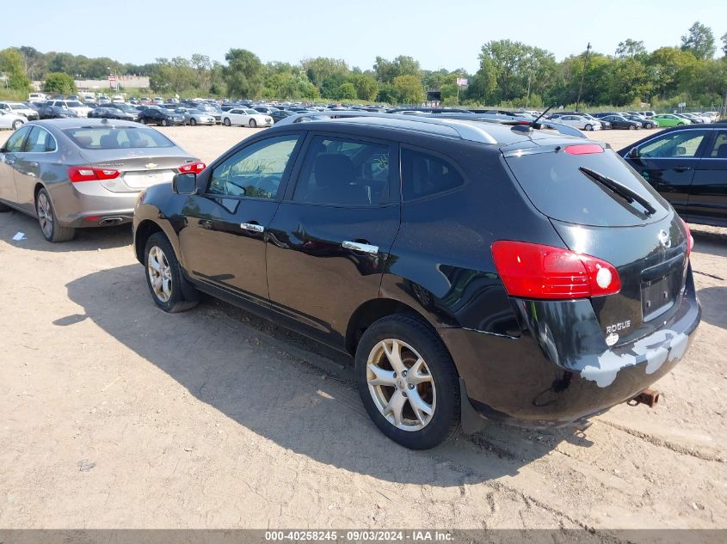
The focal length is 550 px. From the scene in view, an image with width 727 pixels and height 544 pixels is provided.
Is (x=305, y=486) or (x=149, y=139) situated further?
(x=149, y=139)

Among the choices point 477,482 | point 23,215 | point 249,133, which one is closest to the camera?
point 477,482

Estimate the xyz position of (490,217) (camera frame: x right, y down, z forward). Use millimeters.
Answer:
(616, -262, 2674)

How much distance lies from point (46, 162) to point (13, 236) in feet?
4.77

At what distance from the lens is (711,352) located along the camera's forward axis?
4363 millimetres

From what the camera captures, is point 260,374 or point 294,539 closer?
point 294,539

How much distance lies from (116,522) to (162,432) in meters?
0.75

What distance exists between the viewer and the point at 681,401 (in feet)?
12.0

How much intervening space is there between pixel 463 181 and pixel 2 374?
143 inches

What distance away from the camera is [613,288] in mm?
2576

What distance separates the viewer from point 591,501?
9.03ft

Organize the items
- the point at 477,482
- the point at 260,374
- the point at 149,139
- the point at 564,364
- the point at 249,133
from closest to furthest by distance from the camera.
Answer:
the point at 564,364, the point at 477,482, the point at 260,374, the point at 149,139, the point at 249,133

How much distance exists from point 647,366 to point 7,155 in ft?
30.7

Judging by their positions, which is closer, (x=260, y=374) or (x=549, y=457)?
(x=549, y=457)

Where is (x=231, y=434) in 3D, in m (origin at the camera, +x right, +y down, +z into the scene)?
(-0.80, 0.98, 3.34)

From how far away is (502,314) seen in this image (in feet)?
8.32

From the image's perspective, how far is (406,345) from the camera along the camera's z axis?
9.75 ft

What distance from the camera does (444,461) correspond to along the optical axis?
10.1 feet

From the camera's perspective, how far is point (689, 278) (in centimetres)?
335

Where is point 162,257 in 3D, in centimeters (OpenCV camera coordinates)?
(-186, -14, 511)

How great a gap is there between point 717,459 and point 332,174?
2783 millimetres

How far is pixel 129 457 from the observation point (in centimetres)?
312

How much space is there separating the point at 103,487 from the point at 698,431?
3401 mm
